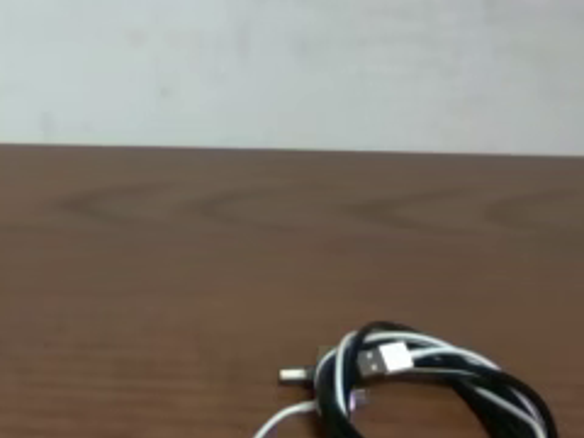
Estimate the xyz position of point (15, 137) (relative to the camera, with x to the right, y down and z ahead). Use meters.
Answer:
(-0.215, -0.063, 0.600)

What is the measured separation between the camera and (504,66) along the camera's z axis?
0.64 meters

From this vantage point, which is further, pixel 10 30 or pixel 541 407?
pixel 10 30

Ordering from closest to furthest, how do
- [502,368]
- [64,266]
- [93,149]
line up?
[502,368]
[64,266]
[93,149]

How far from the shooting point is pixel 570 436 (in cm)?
36.8

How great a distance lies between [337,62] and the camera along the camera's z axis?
61.4 centimetres

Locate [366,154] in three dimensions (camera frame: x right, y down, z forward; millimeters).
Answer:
(57, -50, 646)

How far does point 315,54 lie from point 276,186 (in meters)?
0.11

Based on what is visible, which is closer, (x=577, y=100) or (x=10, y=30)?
(x=10, y=30)

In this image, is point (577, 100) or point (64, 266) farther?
point (577, 100)

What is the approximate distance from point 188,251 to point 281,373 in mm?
132

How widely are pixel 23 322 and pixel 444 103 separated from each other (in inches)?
15.08

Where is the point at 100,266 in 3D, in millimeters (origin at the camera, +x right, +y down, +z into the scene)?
(-113, 28, 456)

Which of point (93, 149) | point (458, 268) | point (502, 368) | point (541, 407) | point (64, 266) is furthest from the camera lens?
point (93, 149)

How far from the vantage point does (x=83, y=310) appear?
416 millimetres

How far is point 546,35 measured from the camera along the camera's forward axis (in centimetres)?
63.2

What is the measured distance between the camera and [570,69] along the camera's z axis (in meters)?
0.65

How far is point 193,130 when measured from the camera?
2.037ft

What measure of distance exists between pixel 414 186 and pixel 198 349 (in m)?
0.26

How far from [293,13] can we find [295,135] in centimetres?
9.4

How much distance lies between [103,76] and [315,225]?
0.20 metres

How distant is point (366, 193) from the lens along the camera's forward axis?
1.906 feet

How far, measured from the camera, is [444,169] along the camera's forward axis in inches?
25.01
